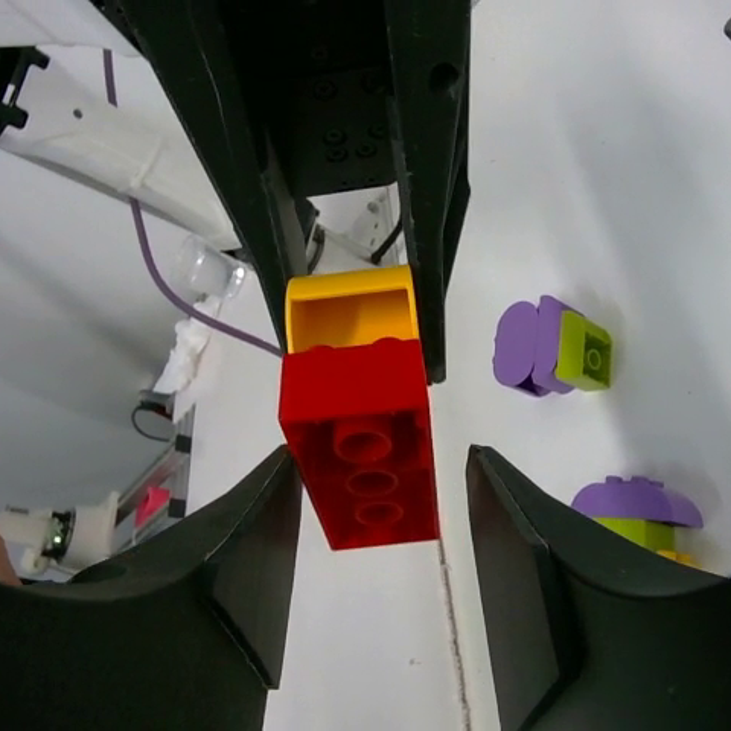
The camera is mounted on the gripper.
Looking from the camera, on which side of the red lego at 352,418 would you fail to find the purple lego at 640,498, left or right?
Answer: left
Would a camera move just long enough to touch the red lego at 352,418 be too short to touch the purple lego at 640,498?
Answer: yes
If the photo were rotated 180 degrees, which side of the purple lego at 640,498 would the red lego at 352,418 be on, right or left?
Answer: right
